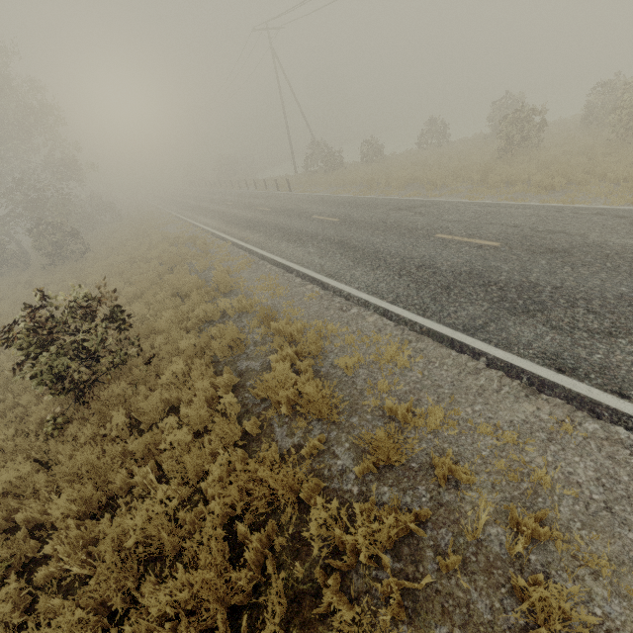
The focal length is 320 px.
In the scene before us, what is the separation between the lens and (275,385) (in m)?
5.91

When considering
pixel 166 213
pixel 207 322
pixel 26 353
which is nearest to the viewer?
pixel 26 353

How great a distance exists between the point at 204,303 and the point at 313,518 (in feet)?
24.4

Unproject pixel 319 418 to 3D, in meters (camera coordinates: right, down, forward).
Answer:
(0.06, 1.65, 5.11)

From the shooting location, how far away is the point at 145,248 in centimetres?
1828

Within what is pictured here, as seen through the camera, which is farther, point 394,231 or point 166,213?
point 166,213

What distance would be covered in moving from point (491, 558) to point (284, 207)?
18.9 meters

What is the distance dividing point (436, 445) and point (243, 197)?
2732 centimetres

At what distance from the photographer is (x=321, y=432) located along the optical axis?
16.0ft

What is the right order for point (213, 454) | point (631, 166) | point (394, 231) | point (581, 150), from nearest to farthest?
point (213, 454)
point (394, 231)
point (631, 166)
point (581, 150)

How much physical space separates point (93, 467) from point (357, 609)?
4541 millimetres

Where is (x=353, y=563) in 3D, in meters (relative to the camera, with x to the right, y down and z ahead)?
(0.39, 2.59, 3.33)

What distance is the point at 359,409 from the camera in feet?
16.6

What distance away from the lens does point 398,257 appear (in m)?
9.07

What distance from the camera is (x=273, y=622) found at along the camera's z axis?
10.2 ft

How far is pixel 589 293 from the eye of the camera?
5.73 meters

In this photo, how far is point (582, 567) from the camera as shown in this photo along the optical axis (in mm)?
2889

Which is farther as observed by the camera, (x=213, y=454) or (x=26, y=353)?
(x=26, y=353)

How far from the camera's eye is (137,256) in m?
17.2

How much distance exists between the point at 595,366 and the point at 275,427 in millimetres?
4827

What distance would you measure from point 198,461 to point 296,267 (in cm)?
710

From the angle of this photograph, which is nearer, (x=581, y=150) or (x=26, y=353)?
(x=26, y=353)
